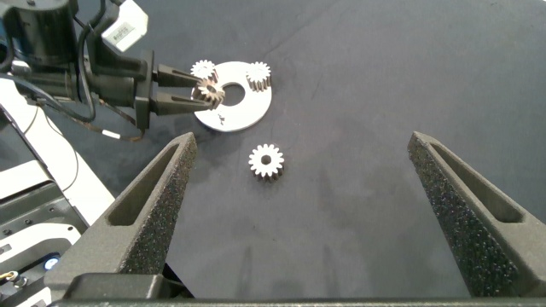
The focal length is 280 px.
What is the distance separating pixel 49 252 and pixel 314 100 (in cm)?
47.4

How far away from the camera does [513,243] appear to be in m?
0.07

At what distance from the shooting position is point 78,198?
441 millimetres

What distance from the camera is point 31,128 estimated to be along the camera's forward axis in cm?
48.2

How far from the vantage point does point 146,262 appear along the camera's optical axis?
0.08 meters

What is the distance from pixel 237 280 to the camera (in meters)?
0.37

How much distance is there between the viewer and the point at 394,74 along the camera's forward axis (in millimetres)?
476

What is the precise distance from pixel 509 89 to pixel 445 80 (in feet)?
0.33

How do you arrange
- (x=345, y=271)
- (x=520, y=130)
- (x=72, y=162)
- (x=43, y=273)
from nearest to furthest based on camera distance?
(x=345, y=271) → (x=43, y=273) → (x=520, y=130) → (x=72, y=162)

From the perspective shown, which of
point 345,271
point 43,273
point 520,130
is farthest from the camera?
point 520,130

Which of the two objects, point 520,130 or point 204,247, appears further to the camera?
point 520,130

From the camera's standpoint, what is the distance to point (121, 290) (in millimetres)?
61

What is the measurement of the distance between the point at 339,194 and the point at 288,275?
133mm

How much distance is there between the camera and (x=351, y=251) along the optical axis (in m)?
0.38

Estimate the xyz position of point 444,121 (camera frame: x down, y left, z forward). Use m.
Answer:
(-0.052, -0.266, 0.438)

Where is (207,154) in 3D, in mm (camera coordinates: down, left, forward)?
(1, 109, 439)

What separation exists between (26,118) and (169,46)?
0.928 ft

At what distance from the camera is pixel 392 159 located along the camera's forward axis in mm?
420

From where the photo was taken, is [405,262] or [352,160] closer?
[405,262]

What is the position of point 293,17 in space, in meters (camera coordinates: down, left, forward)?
(-0.267, -0.033, 0.540)

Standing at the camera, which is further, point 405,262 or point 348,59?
point 348,59

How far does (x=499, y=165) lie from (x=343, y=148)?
0.23m

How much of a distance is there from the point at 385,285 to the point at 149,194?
358 millimetres
